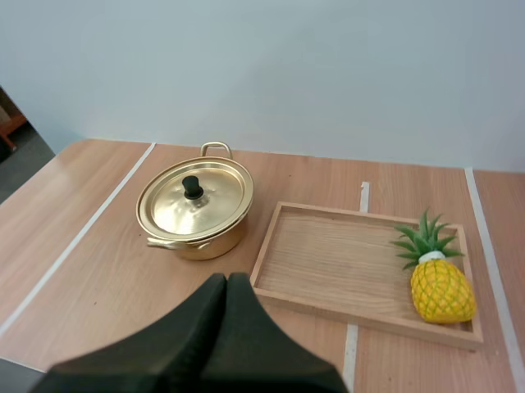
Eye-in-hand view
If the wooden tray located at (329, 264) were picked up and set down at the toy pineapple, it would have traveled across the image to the right.
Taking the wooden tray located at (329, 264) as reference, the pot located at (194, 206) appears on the left side in the photo.
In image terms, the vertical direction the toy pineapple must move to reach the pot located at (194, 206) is up.
